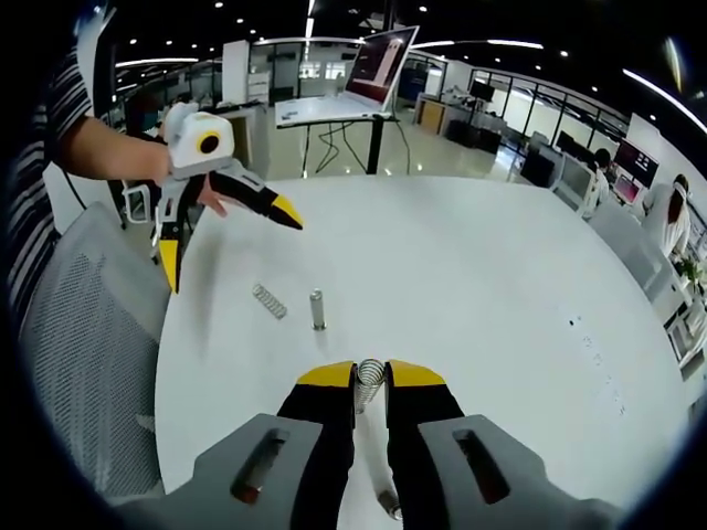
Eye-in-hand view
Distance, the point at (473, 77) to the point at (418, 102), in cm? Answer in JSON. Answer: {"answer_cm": 170.4}
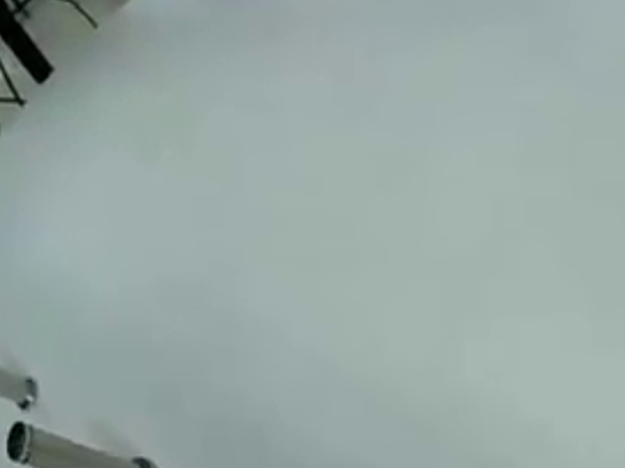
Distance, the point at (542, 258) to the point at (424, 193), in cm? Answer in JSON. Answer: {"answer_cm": 5.1}
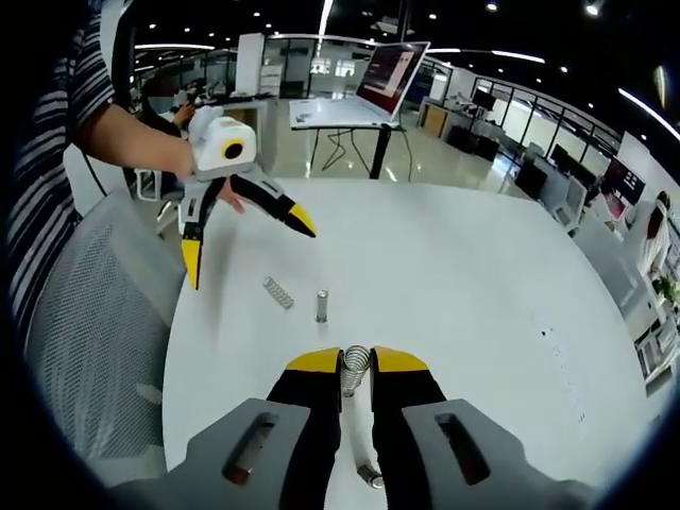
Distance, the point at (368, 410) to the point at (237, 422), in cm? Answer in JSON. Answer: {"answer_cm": 19.9}
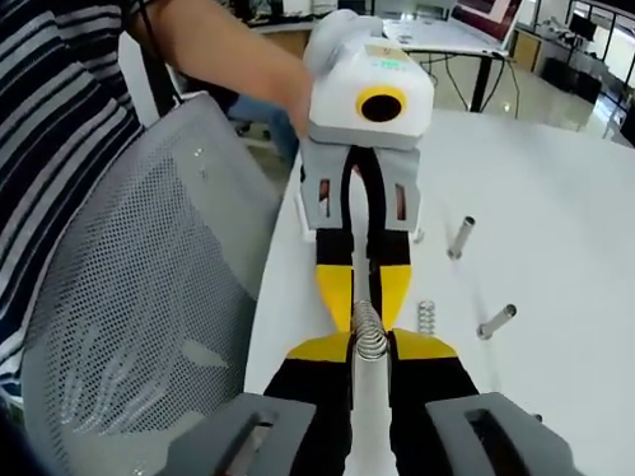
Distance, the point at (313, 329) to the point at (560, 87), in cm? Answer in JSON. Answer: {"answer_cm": 515.9}
